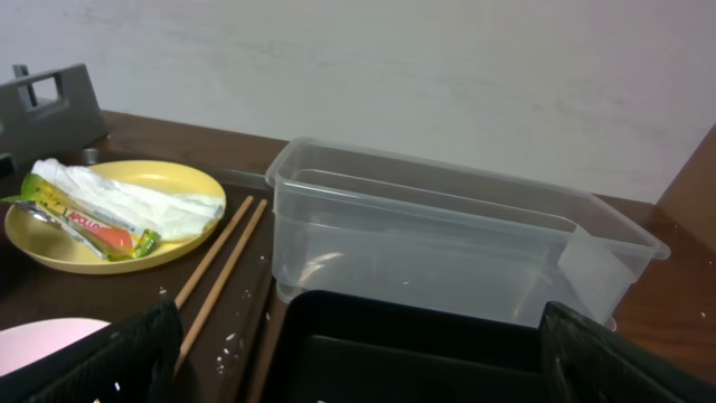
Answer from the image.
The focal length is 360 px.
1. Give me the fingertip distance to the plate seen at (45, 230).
around 37.2 centimeters
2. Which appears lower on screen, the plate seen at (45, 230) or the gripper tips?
the gripper tips
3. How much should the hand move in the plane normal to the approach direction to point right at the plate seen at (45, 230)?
28.7 centimeters left; 9.2 centimeters down
